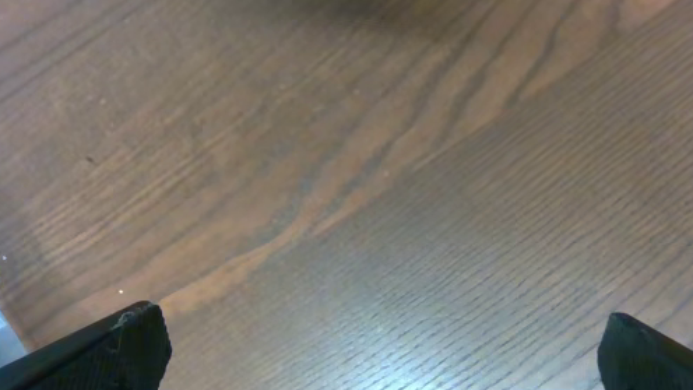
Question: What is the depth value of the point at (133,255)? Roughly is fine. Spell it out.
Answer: thirty-two centimetres

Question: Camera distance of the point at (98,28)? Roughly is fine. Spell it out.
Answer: thirty-two centimetres

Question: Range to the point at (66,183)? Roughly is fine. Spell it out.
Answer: thirty-three centimetres

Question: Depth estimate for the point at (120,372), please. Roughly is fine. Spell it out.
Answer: nine centimetres

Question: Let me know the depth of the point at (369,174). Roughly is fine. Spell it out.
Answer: twenty-nine centimetres

